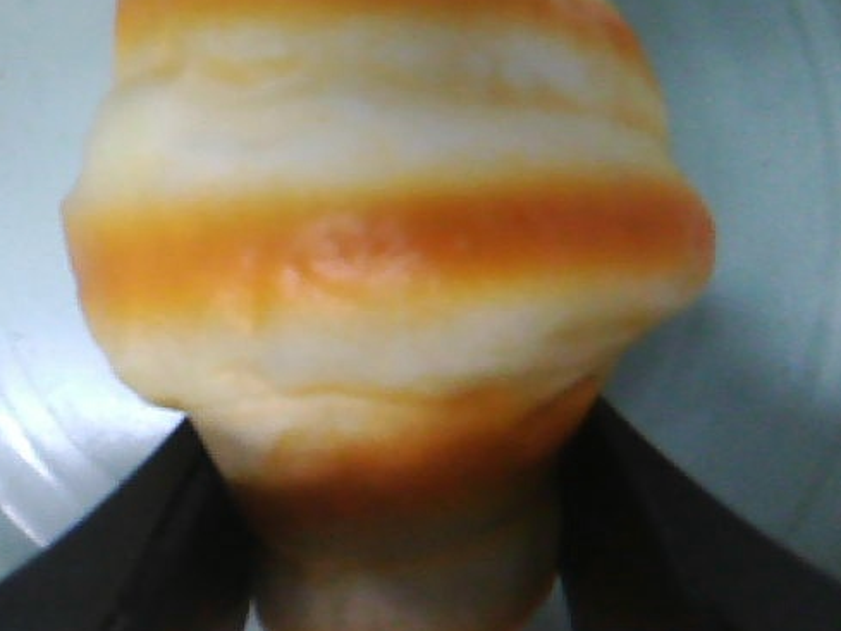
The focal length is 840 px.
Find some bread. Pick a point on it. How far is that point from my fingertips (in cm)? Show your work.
Where the fingertips would meet: at (401, 455), depth ≈ 11.7 cm
Bread: at (382, 212), depth ≈ 8.0 cm
Ahead = object depth - fingertip depth = 8.0 - 11.7 = -3.7 cm
Right of the fingertips ≈ -0.3 cm
Down from the fingertips ≈ -3.3 cm
Distance = sqrt(ahead^2 + right^2 + down^2) = sqrt((-3.7)^2 + (-0.3)^2 + (-3.3)^2) = 5.0 cm
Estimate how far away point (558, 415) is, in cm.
9.3
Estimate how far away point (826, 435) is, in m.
0.13
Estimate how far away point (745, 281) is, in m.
0.13
